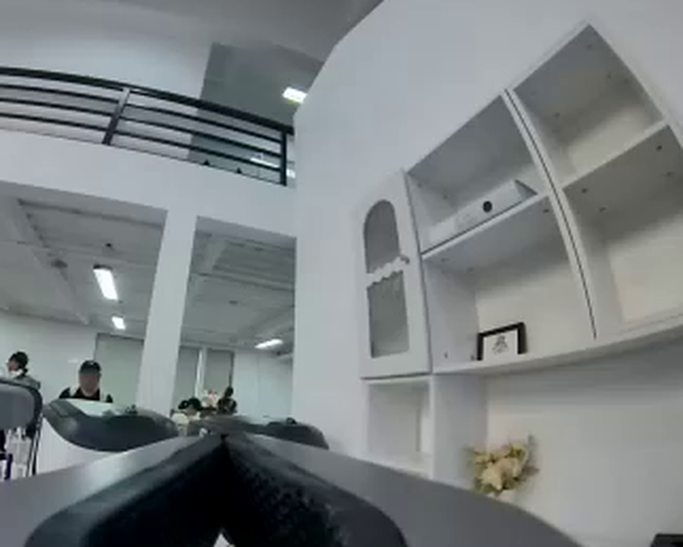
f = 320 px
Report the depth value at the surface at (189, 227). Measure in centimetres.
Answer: Its depth is about 195 cm.
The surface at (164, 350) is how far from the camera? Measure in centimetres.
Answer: It's 164 cm away.
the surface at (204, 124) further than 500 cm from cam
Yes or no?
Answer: No
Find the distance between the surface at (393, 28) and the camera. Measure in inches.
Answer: Estimated at 66 in.
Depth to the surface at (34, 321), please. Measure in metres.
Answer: It's about 3.93 m away.
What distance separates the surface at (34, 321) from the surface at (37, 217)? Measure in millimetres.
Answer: Around 3519 mm, point to point.
